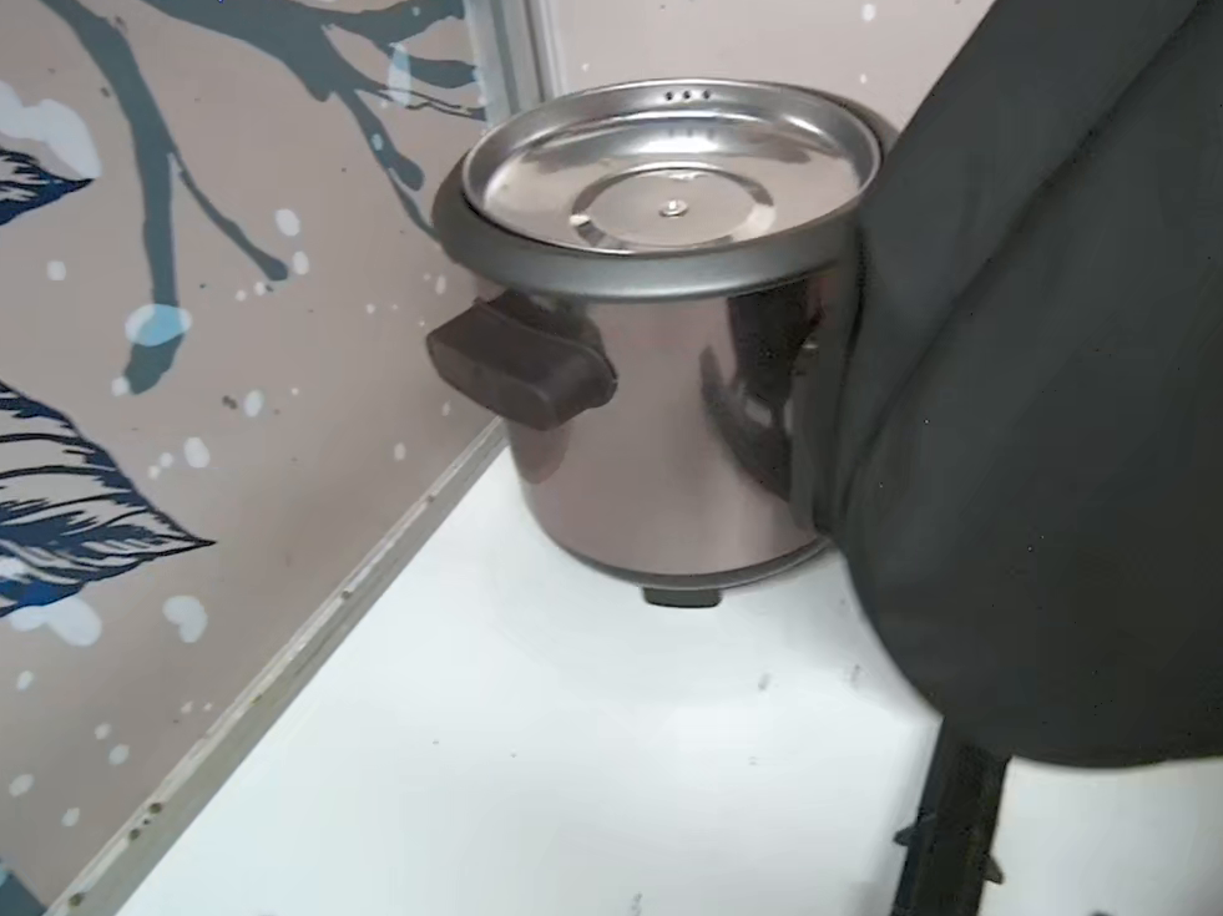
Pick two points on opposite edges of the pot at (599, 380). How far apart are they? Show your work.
Real size ≈ 23.0 cm
Edge pixels: (595, 565), (677, 81)
Apparent size = √((677 - 595)² + (565 - 81)²) = 491 px
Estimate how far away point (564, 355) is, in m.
0.308
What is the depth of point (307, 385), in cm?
46.3
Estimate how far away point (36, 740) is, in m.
0.355
